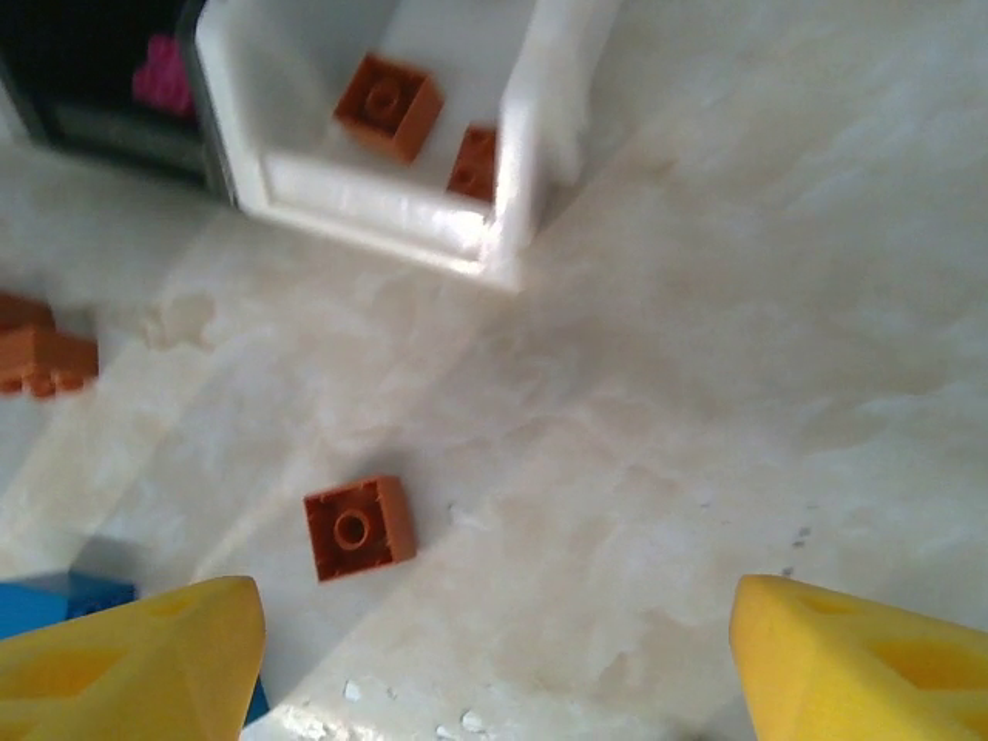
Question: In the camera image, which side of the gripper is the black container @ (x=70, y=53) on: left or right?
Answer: left

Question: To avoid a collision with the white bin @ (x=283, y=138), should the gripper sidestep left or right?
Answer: right

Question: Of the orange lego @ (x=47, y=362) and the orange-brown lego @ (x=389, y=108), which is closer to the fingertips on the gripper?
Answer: orange-brown lego

